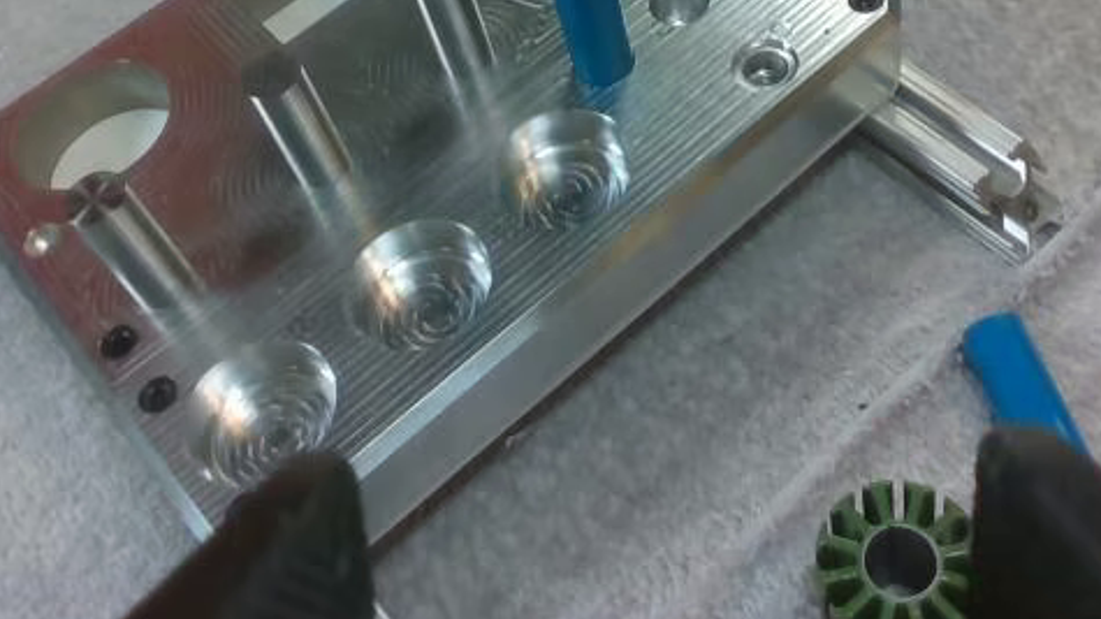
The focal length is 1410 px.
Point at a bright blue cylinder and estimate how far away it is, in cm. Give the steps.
Location: (1000, 351)
Edges: (991, 407), (1050, 376)
Span in the image = √((1050 - 991)² + (407 - 376)²) = 67 px
Physical span ≈ 1.8 cm
Depth = focal length · physical span / span in the image = 1410 · 1.8 / 67 = 37.9 cm
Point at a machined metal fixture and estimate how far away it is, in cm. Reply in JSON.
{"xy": [330, 205], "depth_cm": 40.5}
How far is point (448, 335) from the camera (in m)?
0.37
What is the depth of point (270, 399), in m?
0.37
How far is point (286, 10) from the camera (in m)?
0.49
